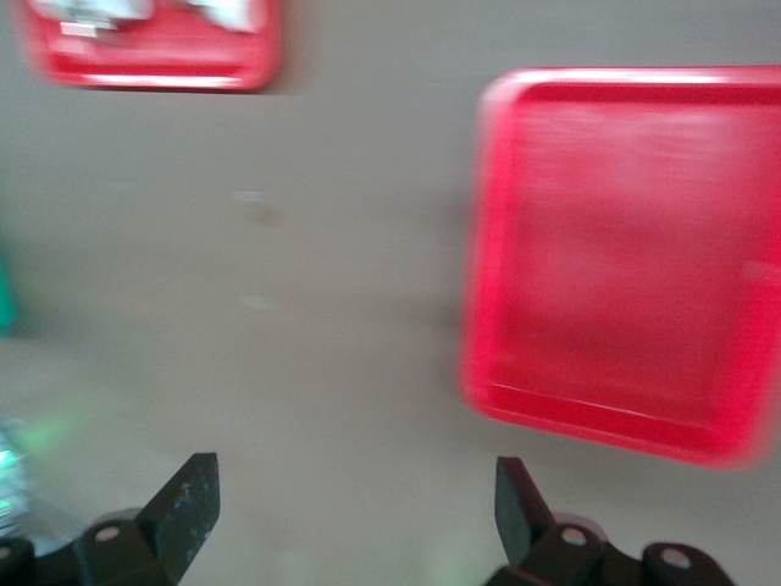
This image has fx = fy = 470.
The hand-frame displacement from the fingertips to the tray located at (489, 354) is 11.4cm to the right, 4.1cm down and 32.6cm forward.
